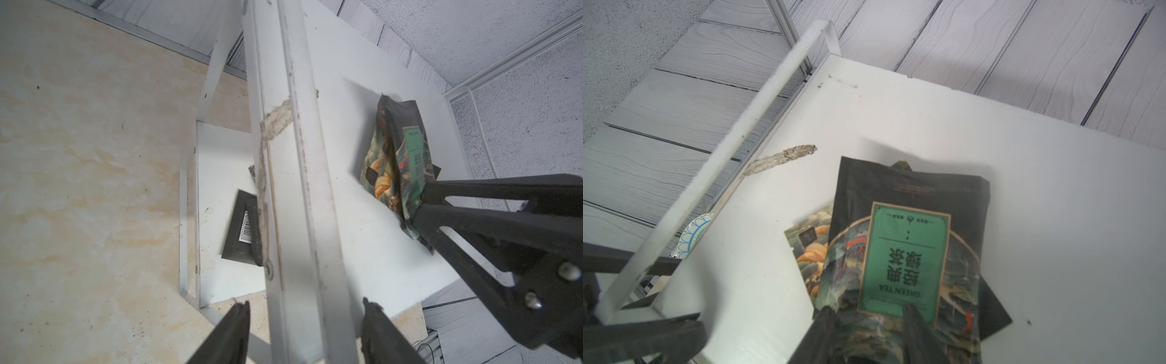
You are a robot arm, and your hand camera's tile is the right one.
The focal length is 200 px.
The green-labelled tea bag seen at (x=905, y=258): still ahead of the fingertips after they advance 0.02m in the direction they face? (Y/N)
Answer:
N
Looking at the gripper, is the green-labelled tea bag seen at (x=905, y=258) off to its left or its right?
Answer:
right
